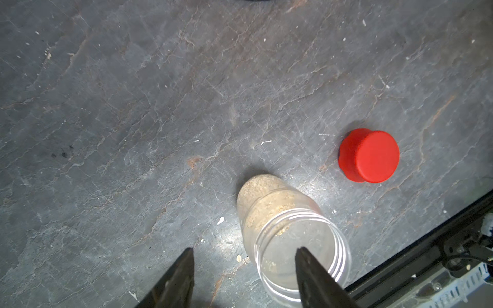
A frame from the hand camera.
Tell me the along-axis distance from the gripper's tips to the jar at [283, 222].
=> 2.5 centimetres
